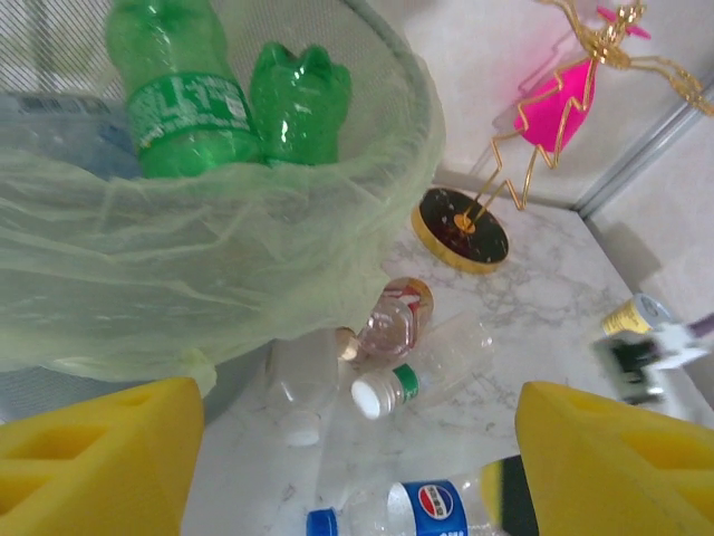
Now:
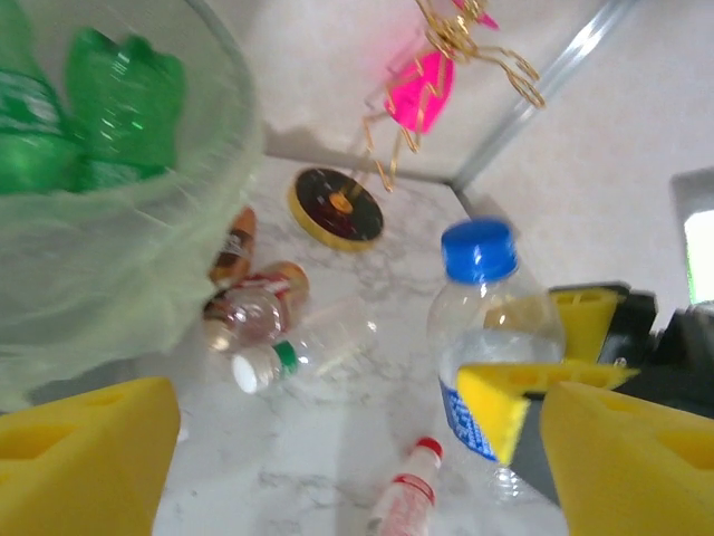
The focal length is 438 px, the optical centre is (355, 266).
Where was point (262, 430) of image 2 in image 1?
[385, 445]
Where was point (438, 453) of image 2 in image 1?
hidden
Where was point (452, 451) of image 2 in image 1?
hidden
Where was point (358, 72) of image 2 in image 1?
[488, 92]
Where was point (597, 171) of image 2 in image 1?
out of view
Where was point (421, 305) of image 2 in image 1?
[547, 333]
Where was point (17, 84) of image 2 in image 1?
[221, 88]
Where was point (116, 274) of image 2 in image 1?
[332, 240]
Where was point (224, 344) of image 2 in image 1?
[352, 354]
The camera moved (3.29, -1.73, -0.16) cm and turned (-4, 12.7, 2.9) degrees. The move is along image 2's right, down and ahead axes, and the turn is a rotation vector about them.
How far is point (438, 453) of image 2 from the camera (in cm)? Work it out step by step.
Same point in image 1: hidden, so can't triangulate
Estimated depth ≈ 45.8 cm
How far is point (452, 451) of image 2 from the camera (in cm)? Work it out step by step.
Same point in image 1: hidden, so can't triangulate
Estimated depth ≈ 50.5 cm
